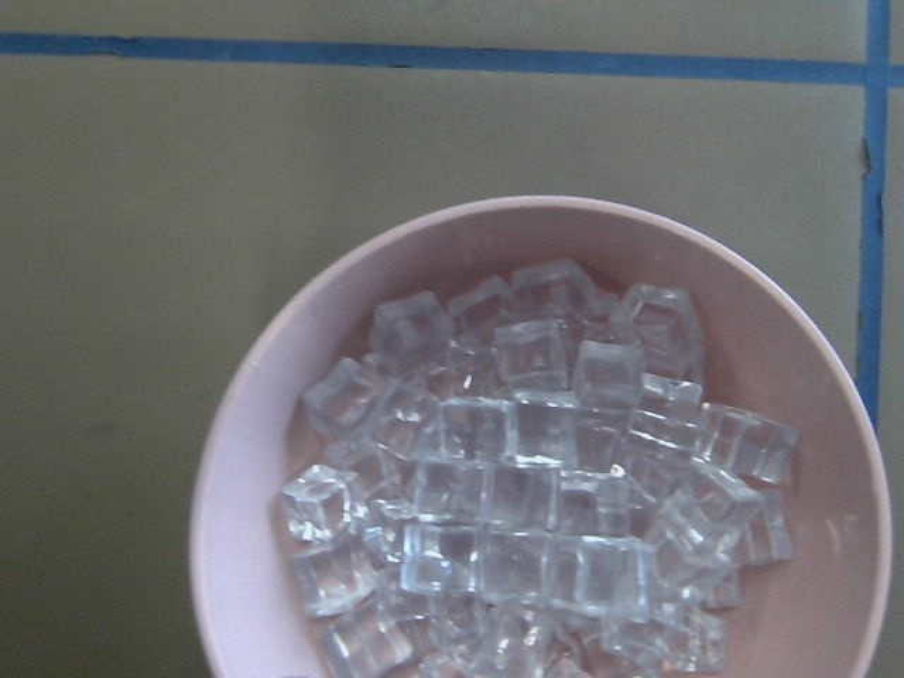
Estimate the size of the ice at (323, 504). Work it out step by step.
Actual size ~ 2.7 cm
Edge pixels: (311, 466), (333, 536)
Apparent size = sqrt((333 - 311)**2 + (536 - 466)**2) = 73 px
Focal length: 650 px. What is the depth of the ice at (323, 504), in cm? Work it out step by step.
Distance from the camera = focal length * actual size / apparent size = 650 * 2.7 / 73 = 24.0 cm
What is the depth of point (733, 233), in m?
0.288
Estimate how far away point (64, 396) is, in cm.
29.0
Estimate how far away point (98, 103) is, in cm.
29.4
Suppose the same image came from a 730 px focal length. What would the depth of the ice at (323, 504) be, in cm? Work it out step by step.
Distance from the camera = focal length * actual size / apparent size = 730 * 2.7 / 73 = 27.0 cm
